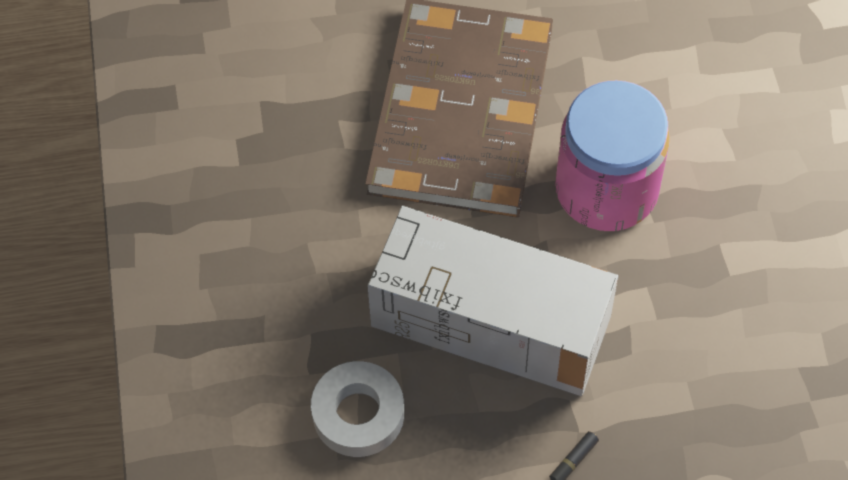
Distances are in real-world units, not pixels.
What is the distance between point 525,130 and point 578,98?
9.1 centimetres

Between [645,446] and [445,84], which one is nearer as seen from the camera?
[645,446]

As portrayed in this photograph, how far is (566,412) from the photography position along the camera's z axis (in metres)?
1.344

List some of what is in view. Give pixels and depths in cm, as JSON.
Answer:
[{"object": "battery", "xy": [574, 457], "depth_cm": 131.7}]

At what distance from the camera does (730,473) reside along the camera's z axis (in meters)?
1.321

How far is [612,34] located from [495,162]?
0.159 metres

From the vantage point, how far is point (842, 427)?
133.6 centimetres

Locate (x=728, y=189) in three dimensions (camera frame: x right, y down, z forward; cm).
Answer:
(23.1, -3.8, 142.5)

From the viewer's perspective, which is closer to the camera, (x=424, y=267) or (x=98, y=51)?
(x=424, y=267)

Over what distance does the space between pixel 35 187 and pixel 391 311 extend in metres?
1.287

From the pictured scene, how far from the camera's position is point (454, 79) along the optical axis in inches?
57.21

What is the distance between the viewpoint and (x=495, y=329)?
1.302m

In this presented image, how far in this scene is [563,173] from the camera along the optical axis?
1375mm

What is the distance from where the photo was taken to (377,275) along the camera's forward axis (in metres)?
1.318

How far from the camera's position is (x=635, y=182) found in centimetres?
134.2

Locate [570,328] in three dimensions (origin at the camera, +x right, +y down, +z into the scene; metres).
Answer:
(0.101, 0.061, 1.298)

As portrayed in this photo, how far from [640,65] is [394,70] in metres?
0.194

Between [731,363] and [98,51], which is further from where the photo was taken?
[98,51]
